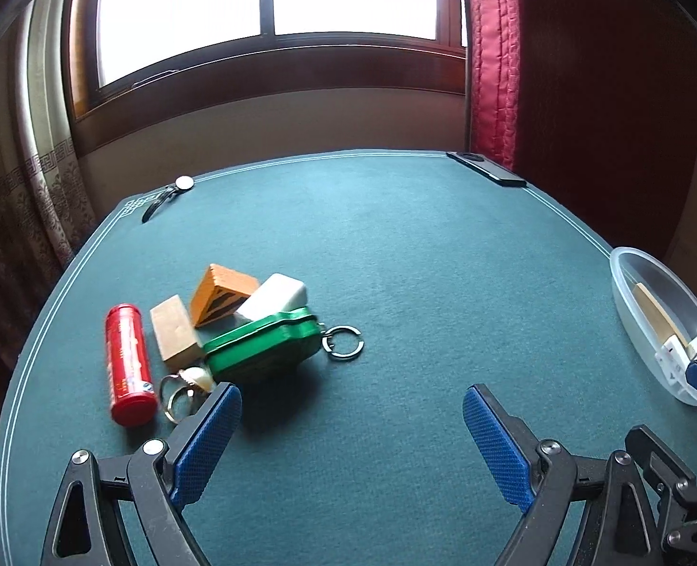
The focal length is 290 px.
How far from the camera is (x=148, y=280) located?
237 millimetres

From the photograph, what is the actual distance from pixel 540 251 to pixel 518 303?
0.107 metres

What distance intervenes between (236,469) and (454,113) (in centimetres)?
81.0

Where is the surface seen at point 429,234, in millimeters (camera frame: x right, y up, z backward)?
(79, 48, -279)

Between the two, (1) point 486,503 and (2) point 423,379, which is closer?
(1) point 486,503

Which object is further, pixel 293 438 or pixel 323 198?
pixel 323 198

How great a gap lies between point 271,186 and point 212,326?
248mm

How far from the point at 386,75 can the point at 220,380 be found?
70.5cm

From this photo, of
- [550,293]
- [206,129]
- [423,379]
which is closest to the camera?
[423,379]

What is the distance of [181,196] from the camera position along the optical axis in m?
0.395

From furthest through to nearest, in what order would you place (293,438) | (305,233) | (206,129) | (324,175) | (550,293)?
1. (206,129)
2. (324,175)
3. (305,233)
4. (550,293)
5. (293,438)

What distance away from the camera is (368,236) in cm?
27.4

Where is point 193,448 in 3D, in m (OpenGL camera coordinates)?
(-0.046, -0.048, -0.068)

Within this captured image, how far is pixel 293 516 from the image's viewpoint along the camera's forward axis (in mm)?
103

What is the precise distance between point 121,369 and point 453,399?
19.7cm

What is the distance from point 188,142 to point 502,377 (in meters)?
0.730

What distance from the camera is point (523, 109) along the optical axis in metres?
0.415

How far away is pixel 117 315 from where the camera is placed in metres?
0.163

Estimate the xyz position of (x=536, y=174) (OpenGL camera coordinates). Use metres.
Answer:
(0.393, 0.235, -0.496)

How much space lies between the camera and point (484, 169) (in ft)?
1.450

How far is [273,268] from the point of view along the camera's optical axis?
240 mm

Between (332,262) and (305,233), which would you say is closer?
(332,262)

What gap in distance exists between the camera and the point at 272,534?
0.311 feet
